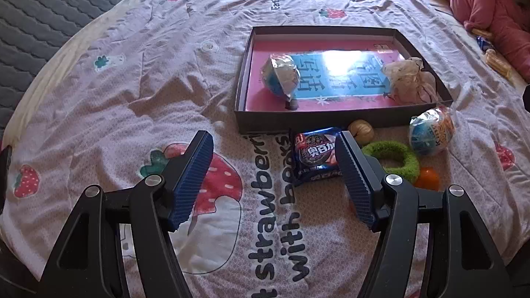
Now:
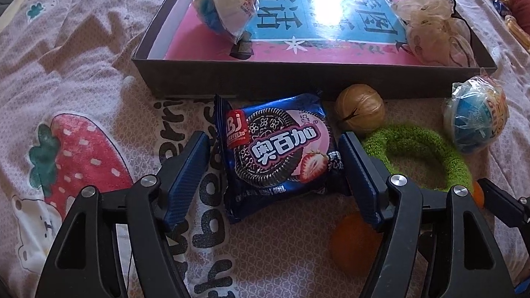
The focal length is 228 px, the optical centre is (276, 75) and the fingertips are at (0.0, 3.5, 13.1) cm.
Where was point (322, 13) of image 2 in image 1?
[336, 78]
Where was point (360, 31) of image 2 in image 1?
[361, 88]
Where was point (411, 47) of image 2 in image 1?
[392, 95]
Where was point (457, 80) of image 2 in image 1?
[416, 113]
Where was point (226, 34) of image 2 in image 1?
[285, 96]
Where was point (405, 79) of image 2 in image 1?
[388, 115]
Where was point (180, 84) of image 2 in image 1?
[257, 125]
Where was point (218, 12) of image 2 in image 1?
[281, 84]
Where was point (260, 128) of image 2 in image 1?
[311, 141]
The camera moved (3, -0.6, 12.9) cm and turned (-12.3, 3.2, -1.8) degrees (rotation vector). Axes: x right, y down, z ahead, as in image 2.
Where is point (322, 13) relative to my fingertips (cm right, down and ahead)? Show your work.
Match in image 1: (336, 78)
Lens distortion: too large to triangulate
Estimated depth ≈ 21.4 cm
Right of the camera ≈ 4.5 cm
Down from the camera ≈ -6.1 cm
From the fingertips = (right, down, depth) - fingertips = (4.5, -6.1, 21.4) - (0.0, 3.5, 13.1) = (4.5, -9.6, 8.3) cm
If I closed now, would that point be between the fingertips? no
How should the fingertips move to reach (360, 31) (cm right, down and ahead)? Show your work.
Match in image 1: (361, 88)
Lens distortion: small
Corrected for the turn = (361, 88) rotated by (12.3, -3.2, 1.8) degrees = (348, 41)
Shift in x = 348 - 360 = -12 px
Pixels from centre = 348 - 276 = 72 px
Depth = (focal length · move right - pixels from centre · move ahead) / shift = (228 · 3 - 72 · 12.9) / (-12) = (684 - 928.8) / (-12) = -244.8 / (-12) = 20.4 cm
Right of the camera ≈ 8.1 cm
Down from the camera ≈ -4.2 cm
From the fingertips = (right, down, depth) - fingertips = (8.1, -4.2, 20.4) - (0.0, 3.5, 13.1) = (8.1, -7.7, 7.3) cm
If I closed now, would that point be between the fingertips? no
